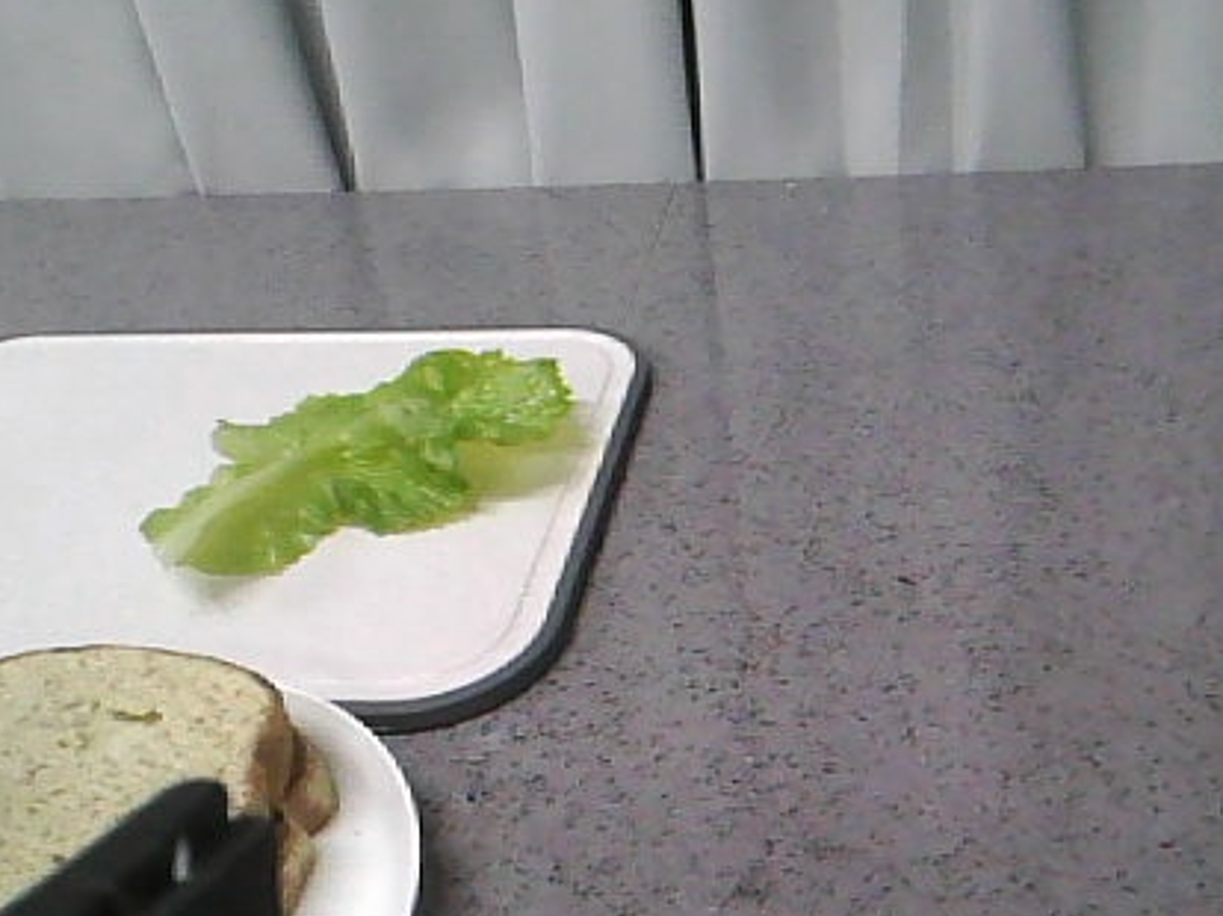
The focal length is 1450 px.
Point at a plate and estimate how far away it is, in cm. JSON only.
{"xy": [353, 908], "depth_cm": 35.2}
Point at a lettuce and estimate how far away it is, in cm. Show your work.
Position in the image: (364, 465)
Edge pixels: (145, 537), (571, 393)
Size in pixels = √((571 - 145)² + (537 - 393)²) = 450 px
Actual size ≈ 15.1 cm
Depth = focal length · actual size / size in pixels = 1450 · 15.1 / 450 = 48.7 cm
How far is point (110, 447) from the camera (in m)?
0.563
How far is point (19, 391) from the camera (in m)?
0.610
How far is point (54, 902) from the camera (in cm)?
9.3
